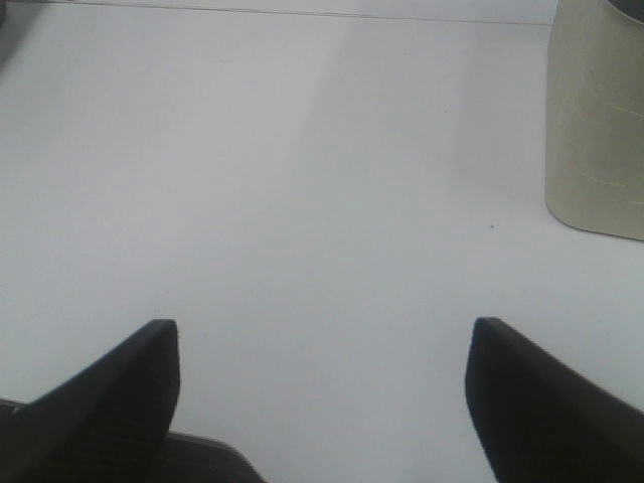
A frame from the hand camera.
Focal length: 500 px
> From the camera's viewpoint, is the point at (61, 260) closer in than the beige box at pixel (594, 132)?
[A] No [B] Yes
A
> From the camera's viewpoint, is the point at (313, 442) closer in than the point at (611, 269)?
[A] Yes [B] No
A
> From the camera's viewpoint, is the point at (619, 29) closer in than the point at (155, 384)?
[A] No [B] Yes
A
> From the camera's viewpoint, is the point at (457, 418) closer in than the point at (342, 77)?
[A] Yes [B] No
A
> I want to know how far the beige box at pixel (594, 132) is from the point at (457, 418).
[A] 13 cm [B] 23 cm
B
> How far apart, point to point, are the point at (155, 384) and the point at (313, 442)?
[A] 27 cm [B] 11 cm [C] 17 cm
A
